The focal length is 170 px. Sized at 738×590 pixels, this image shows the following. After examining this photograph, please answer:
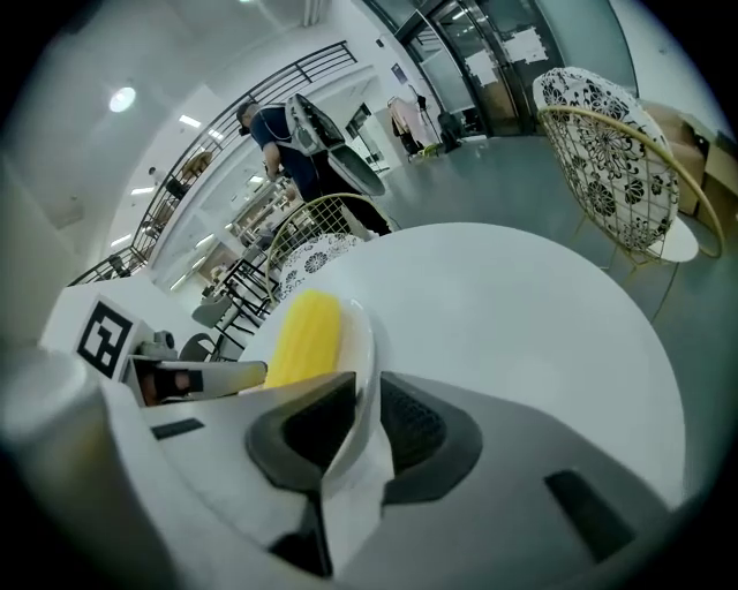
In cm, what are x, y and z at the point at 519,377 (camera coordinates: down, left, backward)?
(5.0, -8.7, -7.6)

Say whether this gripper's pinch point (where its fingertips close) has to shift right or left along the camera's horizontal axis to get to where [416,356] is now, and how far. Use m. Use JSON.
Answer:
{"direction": "right", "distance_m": 0.043}

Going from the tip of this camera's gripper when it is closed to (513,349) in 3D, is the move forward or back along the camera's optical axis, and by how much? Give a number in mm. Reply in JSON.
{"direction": "back", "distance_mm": 20}

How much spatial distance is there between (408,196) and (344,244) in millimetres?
2111

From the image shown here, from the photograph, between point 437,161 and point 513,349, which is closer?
point 513,349

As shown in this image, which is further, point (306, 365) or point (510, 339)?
point (306, 365)

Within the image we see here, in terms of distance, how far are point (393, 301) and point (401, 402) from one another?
0.104m

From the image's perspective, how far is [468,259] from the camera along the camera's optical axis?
146mm

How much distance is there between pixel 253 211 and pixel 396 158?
3871mm

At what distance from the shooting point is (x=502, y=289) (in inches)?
4.43

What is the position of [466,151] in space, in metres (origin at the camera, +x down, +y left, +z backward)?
(-2.407, -1.679, -2.297)

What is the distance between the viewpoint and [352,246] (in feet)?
2.272

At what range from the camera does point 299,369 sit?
0.125 meters

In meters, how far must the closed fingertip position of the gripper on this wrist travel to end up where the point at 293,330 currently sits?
0.066

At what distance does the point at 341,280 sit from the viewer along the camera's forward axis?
0.245 meters

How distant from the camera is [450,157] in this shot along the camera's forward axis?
247.8 centimetres

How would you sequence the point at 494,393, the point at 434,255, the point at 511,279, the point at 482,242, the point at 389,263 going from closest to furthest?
the point at 494,393 → the point at 511,279 → the point at 482,242 → the point at 434,255 → the point at 389,263

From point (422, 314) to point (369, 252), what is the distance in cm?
13.5

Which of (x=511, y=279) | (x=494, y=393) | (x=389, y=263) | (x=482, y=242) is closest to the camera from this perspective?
(x=494, y=393)

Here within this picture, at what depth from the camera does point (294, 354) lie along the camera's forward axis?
0.129 meters

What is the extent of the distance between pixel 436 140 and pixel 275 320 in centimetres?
415.4

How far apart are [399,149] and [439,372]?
5.040 metres

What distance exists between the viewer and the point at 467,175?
5.930 ft

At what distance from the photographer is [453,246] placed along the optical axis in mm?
165

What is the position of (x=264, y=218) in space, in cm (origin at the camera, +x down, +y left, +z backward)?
(-181.1, 258.0, -378.4)

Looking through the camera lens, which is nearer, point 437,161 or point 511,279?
point 511,279

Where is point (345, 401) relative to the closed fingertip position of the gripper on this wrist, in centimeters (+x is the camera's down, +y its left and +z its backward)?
(1.1, 0.7, 1.6)
